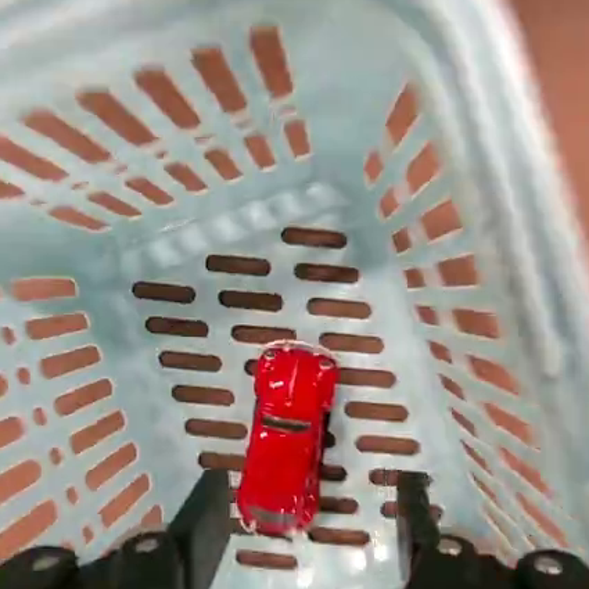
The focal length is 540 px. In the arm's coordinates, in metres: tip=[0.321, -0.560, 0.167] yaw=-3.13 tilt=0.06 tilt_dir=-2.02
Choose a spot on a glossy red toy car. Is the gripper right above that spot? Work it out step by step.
Glossy red toy car: pixel (290, 438)
Where the gripper would land: (325, 400)
Offset right in the image ≈ -0.019 m
Offset up in the image ≈ -0.019 m
Image right, in the arm's axes = (cos(yaw), sin(yaw)) = (cos(-3.13), sin(-3.13)) = (-1.000, -0.012)
Image up, in the arm's axes = (-sin(yaw), cos(yaw)) = (0.012, -1.000)
Move = offset right × image right + offset up × image up = -0.019 × (-1.000, -0.012) + (-0.019) × (0.012, -1.000) = (0.019, 0.019) m
Target = tip + move = (0.321, -0.560) + (0.019, 0.019) = (0.340, -0.541) m
Distance to move = √(0.019² + 0.019²) = 0.027 m
Lined up (within 0.02 m)? 0.027 ≥ 0.02, so no
